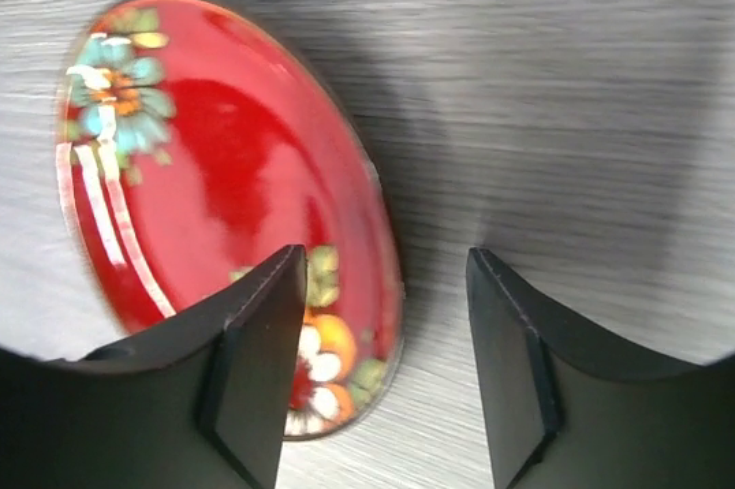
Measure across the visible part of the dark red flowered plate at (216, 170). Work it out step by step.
True span ≈ 15.4 cm
Edge pixels: (124, 2), (338, 430)
Apparent span = √((338 − 124)² + (430 − 2)²) = 479 px
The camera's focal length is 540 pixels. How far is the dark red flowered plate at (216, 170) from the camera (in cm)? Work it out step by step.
Depth = focal length × true span ÷ apparent span = 540 × 15.4 ÷ 479 = 17.4 cm
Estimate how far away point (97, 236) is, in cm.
21.6
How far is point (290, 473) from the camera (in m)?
0.23
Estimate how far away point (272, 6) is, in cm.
15.9
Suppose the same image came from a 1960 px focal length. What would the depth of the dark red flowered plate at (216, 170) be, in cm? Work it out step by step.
Depth = focal length × true span ÷ apparent span = 1960 × 15.4 ÷ 479 = 63.0 cm
